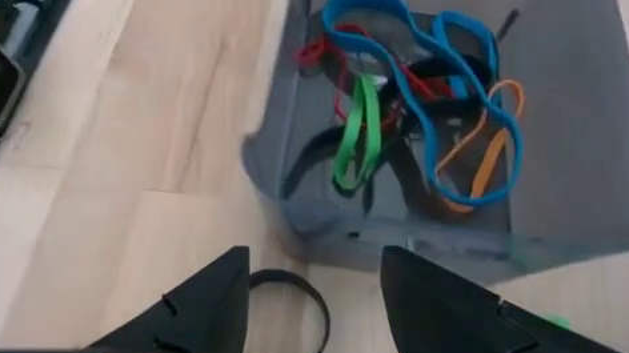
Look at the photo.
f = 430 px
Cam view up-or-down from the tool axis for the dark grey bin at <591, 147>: up
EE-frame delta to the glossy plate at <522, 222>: not found
